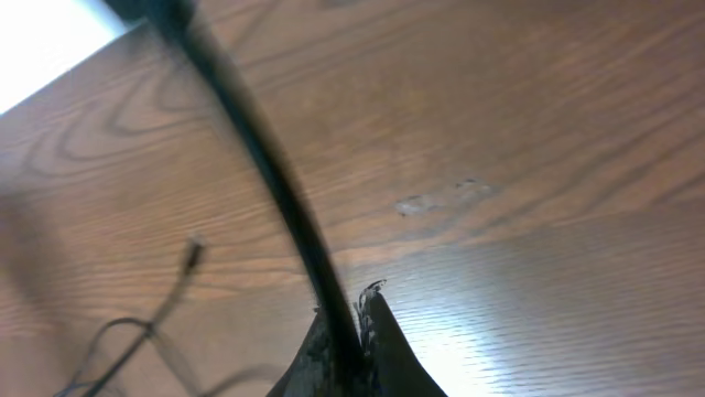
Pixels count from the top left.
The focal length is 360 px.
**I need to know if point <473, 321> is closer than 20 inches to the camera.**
Yep.

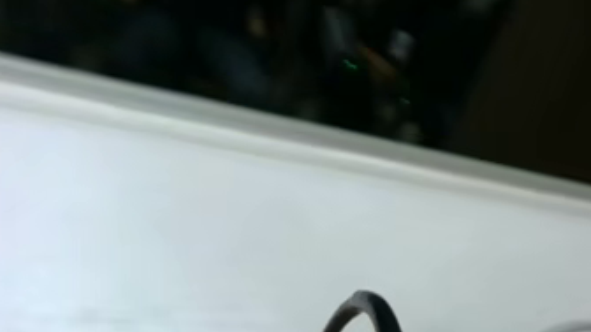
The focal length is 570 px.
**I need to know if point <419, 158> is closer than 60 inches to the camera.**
Yep.

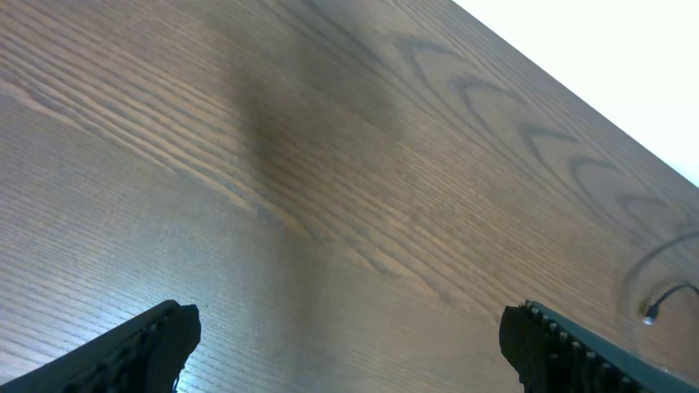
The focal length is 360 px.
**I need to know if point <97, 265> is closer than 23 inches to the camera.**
Yep.

